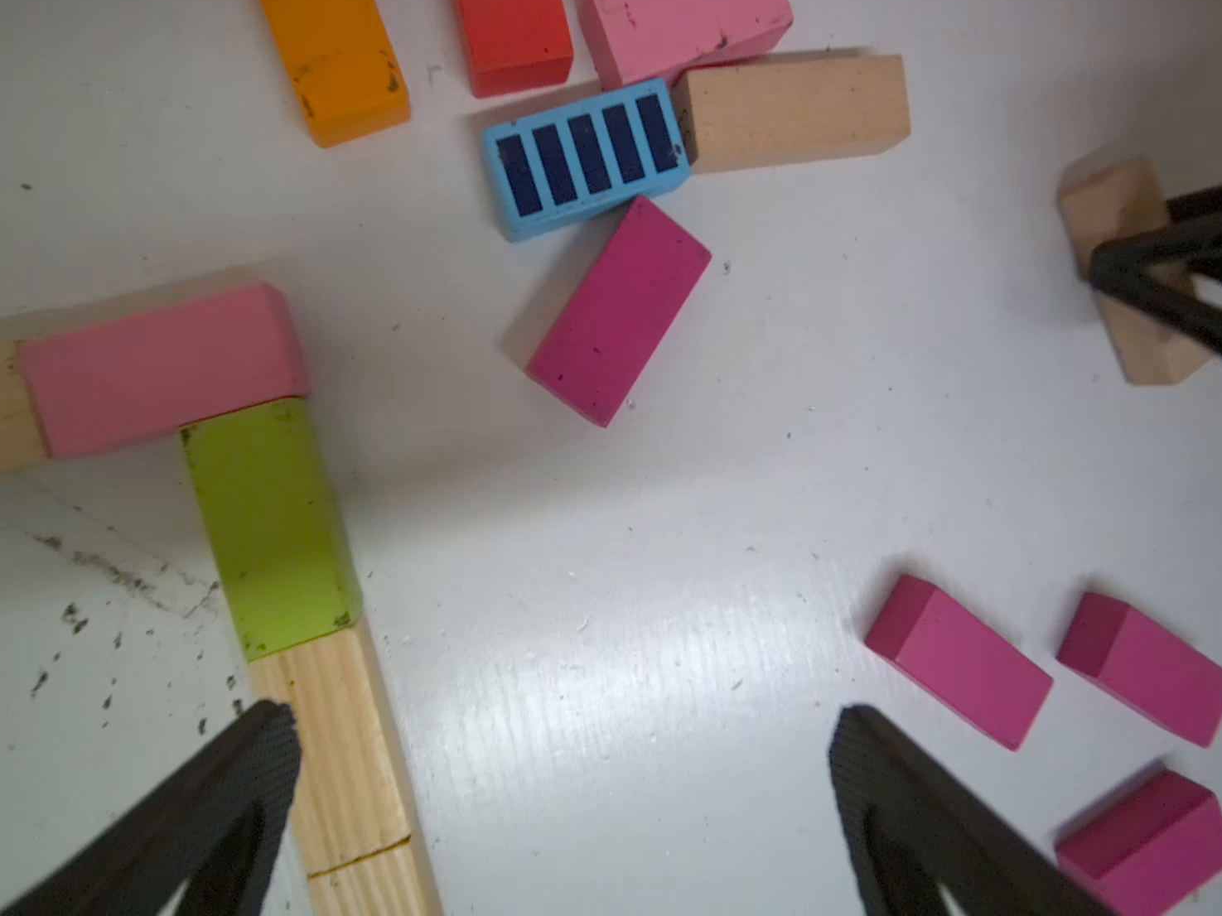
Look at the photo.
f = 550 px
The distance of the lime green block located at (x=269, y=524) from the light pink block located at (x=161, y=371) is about five centimetres.
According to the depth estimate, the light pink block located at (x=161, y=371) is fourteen centimetres from the camera.
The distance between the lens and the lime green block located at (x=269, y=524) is fifteen centimetres.
